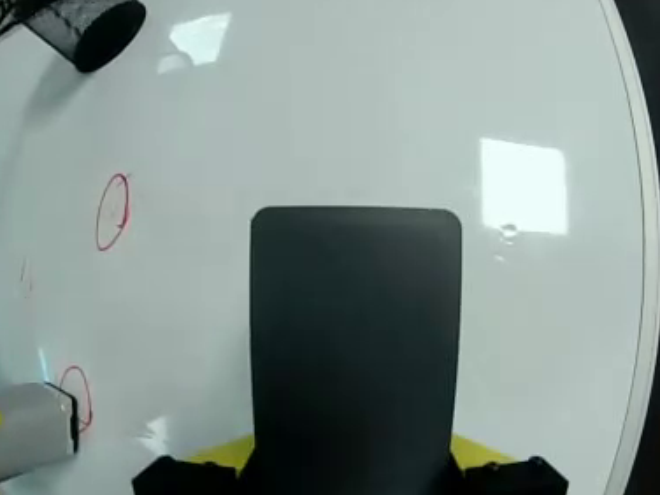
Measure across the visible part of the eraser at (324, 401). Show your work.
Real size ≈ 4.9 cm
Edge pixels: (254, 401), (454, 403)
Apparent size = √((454 - 254)² + (403 - 401)²) = 200 px
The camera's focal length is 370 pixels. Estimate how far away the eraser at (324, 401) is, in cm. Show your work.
Depth = focal length · real size / apparent size = 370 · 4.9 / 200 = 9.1 cm
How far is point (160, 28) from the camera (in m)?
0.212
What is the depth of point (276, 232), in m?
0.083
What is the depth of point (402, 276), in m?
0.082
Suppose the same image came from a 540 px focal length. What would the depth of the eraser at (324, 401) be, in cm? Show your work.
Depth = focal length · real size / apparent size = 540 · 4.9 / 200 = 13.2 cm
